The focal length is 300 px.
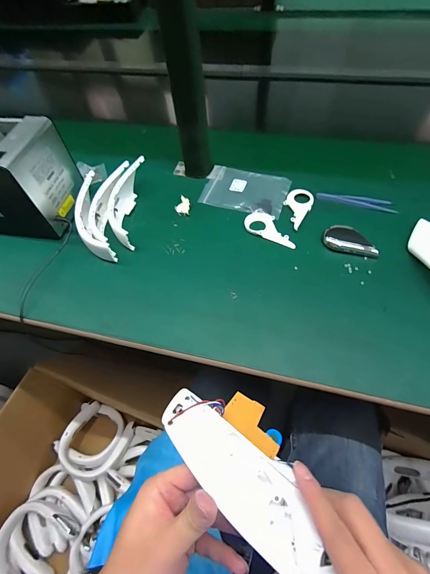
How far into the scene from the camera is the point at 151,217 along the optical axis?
0.530m

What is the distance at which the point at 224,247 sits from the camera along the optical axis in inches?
18.87

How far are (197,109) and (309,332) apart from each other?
38.2cm

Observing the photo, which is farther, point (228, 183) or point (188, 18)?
point (228, 183)

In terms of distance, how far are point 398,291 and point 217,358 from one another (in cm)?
27.0

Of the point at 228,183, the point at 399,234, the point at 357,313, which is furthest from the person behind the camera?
the point at 228,183

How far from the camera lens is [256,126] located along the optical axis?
1.374 meters

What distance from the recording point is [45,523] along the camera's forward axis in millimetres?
886

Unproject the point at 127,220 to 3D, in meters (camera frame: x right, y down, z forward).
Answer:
(-0.158, -0.119, 0.534)

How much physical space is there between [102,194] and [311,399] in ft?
1.677

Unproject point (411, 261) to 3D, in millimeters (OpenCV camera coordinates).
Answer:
(290, -37, 439)

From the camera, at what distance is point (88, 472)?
91.4 centimetres

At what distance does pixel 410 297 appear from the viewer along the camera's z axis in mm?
413

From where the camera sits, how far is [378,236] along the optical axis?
46.6cm

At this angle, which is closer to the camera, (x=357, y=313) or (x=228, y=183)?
(x=357, y=313)

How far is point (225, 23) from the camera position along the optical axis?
1117mm

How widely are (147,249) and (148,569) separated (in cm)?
38.9

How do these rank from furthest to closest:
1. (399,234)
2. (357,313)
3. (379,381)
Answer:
(399,234)
(357,313)
(379,381)

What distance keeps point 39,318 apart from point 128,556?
341 millimetres

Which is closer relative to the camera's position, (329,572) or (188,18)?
(329,572)

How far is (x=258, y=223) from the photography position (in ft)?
1.641

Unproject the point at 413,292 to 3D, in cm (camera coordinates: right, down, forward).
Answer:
(27.6, 0.8, 41.5)

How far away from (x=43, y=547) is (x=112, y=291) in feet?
2.968
